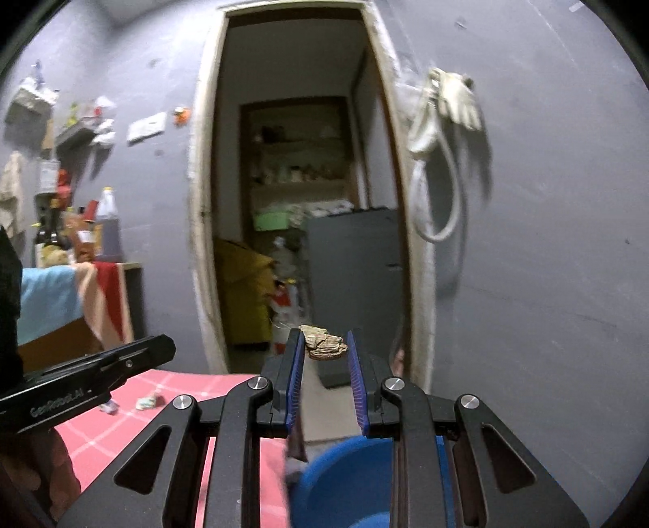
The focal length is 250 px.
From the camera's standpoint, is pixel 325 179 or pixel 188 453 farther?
pixel 325 179

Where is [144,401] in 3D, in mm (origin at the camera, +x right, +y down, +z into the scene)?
(-313, 230, 310)

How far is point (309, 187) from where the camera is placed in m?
1.989

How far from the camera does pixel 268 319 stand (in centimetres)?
169.3

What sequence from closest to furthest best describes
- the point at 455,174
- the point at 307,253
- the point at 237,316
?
1. the point at 455,174
2. the point at 307,253
3. the point at 237,316

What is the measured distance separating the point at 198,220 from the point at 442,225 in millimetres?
790

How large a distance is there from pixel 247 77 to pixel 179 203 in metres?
1.649

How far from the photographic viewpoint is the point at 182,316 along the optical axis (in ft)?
2.364

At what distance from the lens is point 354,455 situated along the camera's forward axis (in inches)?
12.62

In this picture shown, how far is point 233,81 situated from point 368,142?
1292mm

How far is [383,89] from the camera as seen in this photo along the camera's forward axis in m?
0.784

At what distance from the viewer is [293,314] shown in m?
1.667

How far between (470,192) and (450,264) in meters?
0.255

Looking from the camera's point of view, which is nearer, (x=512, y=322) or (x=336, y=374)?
(x=512, y=322)

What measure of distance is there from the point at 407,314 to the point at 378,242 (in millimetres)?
400

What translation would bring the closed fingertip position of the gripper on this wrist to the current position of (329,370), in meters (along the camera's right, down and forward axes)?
(0.039, 0.459, 1.042)

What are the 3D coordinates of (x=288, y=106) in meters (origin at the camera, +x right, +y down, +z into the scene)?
(-0.299, -1.472, 1.873)

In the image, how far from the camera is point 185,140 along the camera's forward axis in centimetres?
67.3

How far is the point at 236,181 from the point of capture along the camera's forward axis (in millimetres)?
1875

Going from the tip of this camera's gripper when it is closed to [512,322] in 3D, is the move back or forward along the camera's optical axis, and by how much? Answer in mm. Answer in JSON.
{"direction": "forward", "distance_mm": 361}

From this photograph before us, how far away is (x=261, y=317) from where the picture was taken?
168.4 cm

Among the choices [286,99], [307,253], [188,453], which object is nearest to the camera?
[188,453]

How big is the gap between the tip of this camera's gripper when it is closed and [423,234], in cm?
60.7

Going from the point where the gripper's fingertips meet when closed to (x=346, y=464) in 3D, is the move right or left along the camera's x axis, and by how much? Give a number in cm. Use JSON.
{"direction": "right", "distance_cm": 3.9}

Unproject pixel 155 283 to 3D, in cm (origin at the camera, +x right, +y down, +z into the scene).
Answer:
(-55.6, 4.4, 70.0)

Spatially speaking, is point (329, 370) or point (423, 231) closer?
point (423, 231)

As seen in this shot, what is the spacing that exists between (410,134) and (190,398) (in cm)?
76.4
